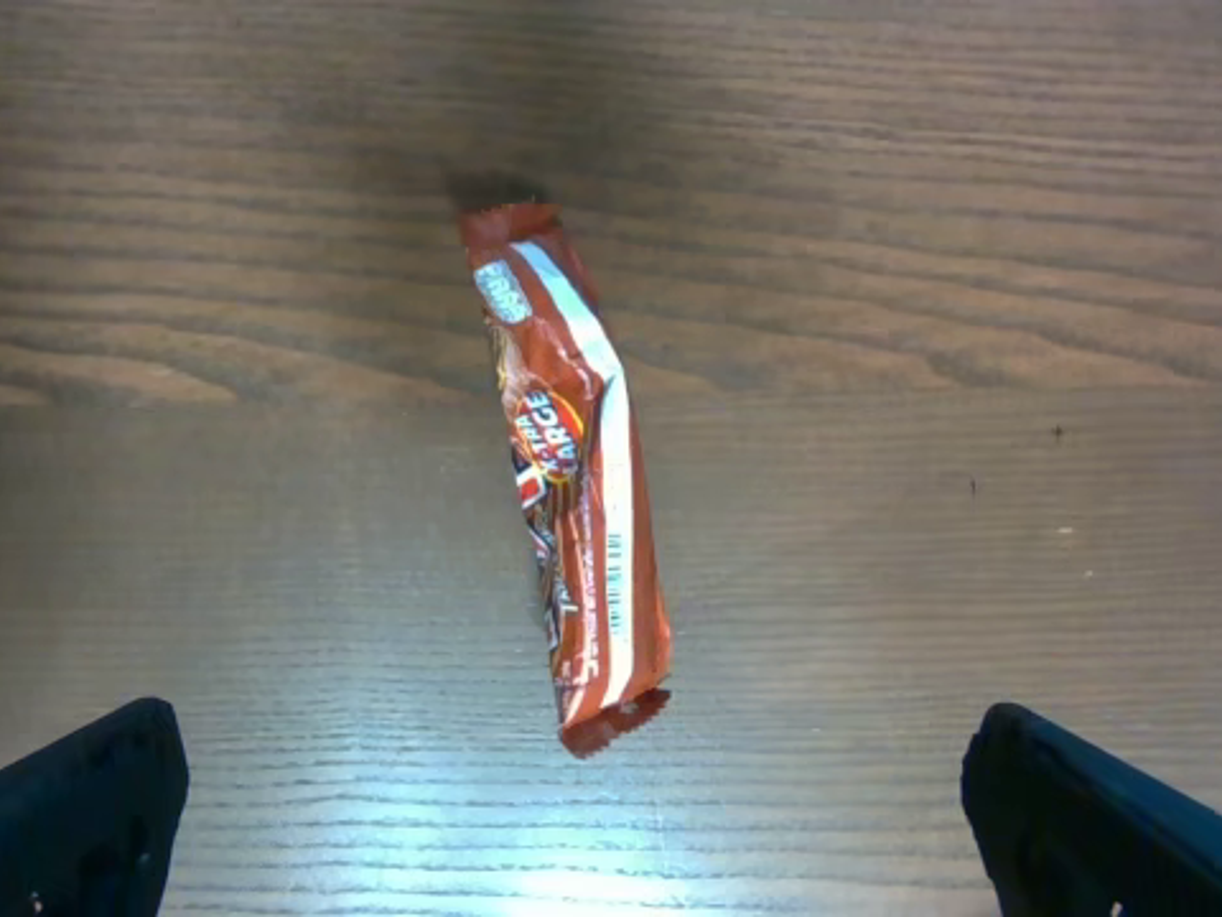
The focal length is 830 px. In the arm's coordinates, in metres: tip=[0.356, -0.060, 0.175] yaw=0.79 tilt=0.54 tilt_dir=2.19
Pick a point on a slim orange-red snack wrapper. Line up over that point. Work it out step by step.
Slim orange-red snack wrapper: at (558, 370)
Going straight down, the gripper lands at: (510, 599)
Offset right in the picture ≈ 0.013 m
Offset up in the picture ≈ 0.073 m
Picture right, in the arm's axes = (cos(yaw), sin(yaw)) = (cos(0.79), sin(0.79)) = (0.704, 0.710)
Picture up, in the arm's axes = (-sin(yaw), cos(yaw)) = (-0.710, 0.704)
Move = offset right × picture right + offset up × picture up = 0.013 × (0.704, 0.710) + 0.073 × (-0.710, 0.704) = (-0.043, 0.061) m
Goal = tip + move = (0.356, -0.060) + (-0.043, 0.061) = (0.313, 0.001) m
Length of the move = √((-0.043)² + 0.061²) = 0.075 m
Lined up before the move (within 0.02 m)? 0.075 ≥ 0.02, so no
